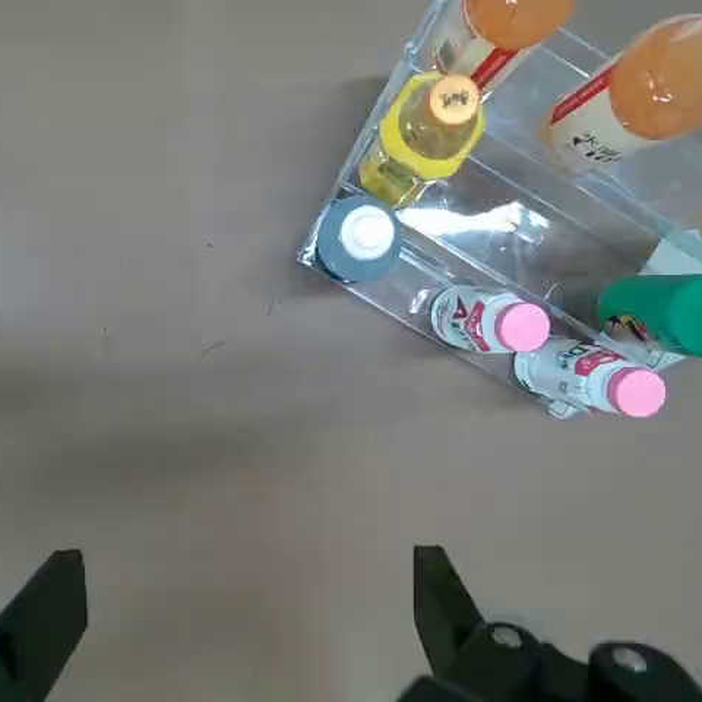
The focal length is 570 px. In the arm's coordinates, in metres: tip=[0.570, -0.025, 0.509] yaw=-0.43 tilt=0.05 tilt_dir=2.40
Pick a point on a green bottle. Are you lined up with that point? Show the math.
Green bottle: at (698, 315)
Spot straight below the gripper: (299, 357)
Offset right in the image ≈ 0.302 m
Offset up in the image ≈ 0.055 m
Image right, in the arm's axes = (cos(yaw), sin(yaw)) = (cos(-0.43), sin(-0.43)) = (0.909, -0.417)
Image up, in the arm's axes = (-sin(yaw), cos(yaw)) = (0.417, 0.909)
Move = offset right * image right + offset up * image up = 0.302 * (0.909, -0.417) + 0.055 * (0.417, 0.909) = (0.297, -0.076) m
Target = tip + move = (0.570, -0.025) + (0.297, -0.076) = (0.867, -0.101) m
Distance to move = sqrt(0.297^2 + (-0.076)^2) = 0.307 m
Lined up (within 0.02 m)? 0.307 >= 0.02, so no
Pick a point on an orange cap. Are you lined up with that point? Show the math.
Orange cap: at (454, 94)
Spot straight below the gripper: (299, 357)
Offset right in the image ≈ 0.096 m
Offset up in the image ≈ 0.185 m
Image right, in the arm's axes = (cos(yaw), sin(yaw)) = (cos(-0.43), sin(-0.43)) = (0.909, -0.417)
Image up, in the arm's axes = (-sin(yaw), cos(yaw)) = (0.417, 0.909)
Move = offset right * image right + offset up * image up = 0.096 * (0.909, -0.417) + 0.185 * (0.417, 0.909) = (0.164, 0.128) m
Target = tip + move = (0.570, -0.025) + (0.164, 0.128) = (0.734, 0.103) m
Distance to move = sqrt(0.164^2 + 0.128^2) = 0.208 m
Lined up (within 0.02 m)? 0.208 >= 0.02, so no
